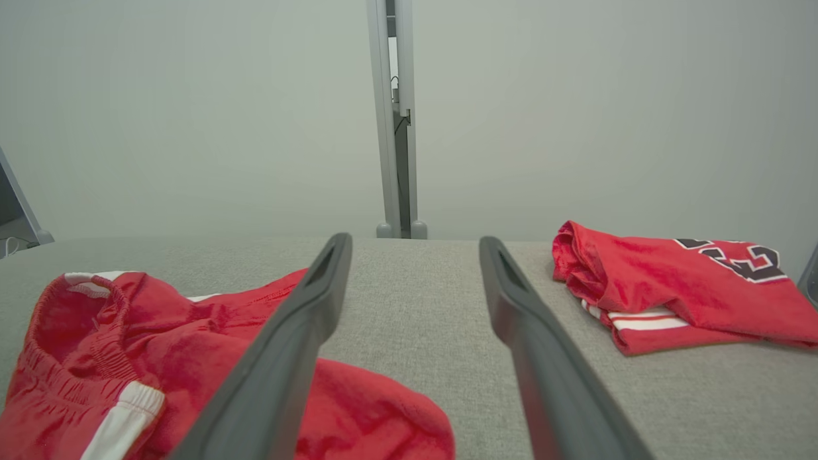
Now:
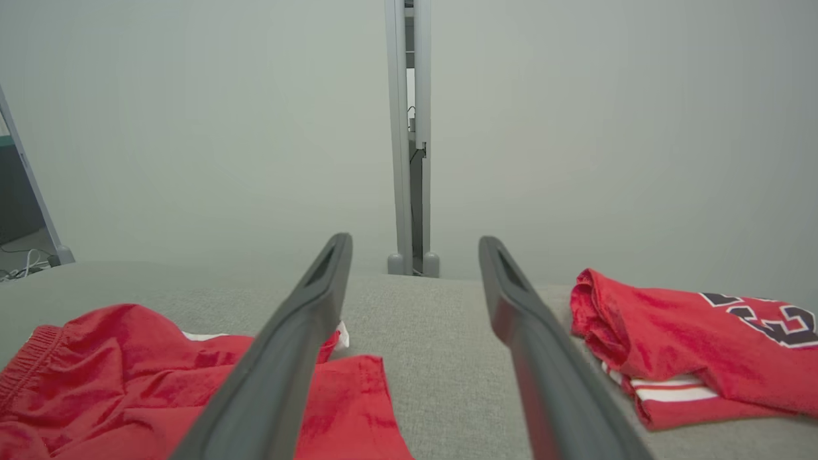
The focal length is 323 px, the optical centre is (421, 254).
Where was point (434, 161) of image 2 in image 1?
[420, 135]
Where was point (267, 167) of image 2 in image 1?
[249, 139]
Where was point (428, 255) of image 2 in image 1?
[416, 224]
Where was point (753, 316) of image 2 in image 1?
[722, 256]
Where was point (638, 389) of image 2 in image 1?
[615, 320]
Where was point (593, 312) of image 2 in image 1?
[573, 259]
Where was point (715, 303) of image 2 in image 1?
[687, 246]
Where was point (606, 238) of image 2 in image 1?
[589, 201]
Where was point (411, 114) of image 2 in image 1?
[394, 84]
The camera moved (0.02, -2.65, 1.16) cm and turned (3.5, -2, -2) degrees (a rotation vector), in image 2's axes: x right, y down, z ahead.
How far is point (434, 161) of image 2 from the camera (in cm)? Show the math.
In image 1: (420, 135)
Lens distortion: small
Without the rotation = (420, 135) rotated by (-3.5, 2, 2) degrees = (435, 157)
Disparity in y = 157 − 161 = -4 px, too small to triangulate
Estimated depth ≈ 70.8 cm
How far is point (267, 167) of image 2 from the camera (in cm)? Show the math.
In image 1: (249, 139)
Lens distortion: small
Without the rotation = (249, 139) rotated by (-3.5, 2, 2) degrees = (270, 157)
Disparity in y = 157 − 167 = -10 px
Pixels from centre = 157 − 254 = -97 px
Depth = (focal length × move down − pixels from centre × move ahead) ÷ disparity = (323 × (-2.65) − (-97) × 1.16) ÷ (-10) = (-855.95 − (-112.52)) ÷ (-10) = -743.43 ÷ (-10) = 74.3 cm
